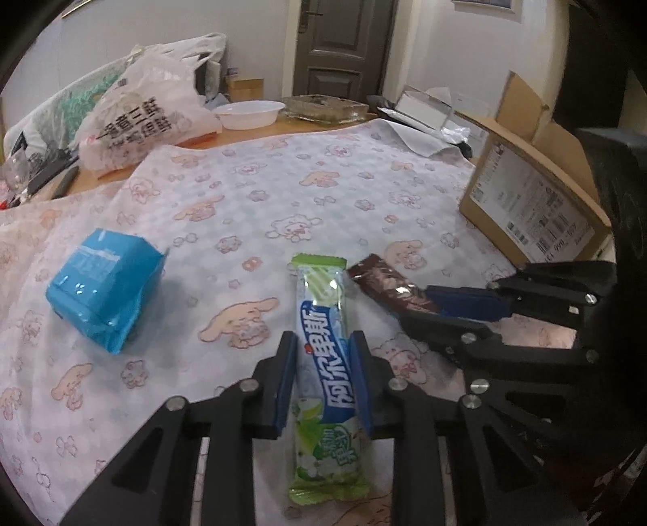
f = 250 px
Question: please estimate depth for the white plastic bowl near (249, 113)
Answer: Approx. 34.2 centimetres.

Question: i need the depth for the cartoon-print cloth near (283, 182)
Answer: Approx. 24.4 centimetres.

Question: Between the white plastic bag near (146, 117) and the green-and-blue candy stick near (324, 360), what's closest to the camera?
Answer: The green-and-blue candy stick.

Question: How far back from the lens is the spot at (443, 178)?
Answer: Approx. 30.8 centimetres.

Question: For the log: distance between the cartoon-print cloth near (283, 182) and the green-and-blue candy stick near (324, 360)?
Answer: Approx. 19.4 centimetres.

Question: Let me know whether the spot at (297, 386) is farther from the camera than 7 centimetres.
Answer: Yes.

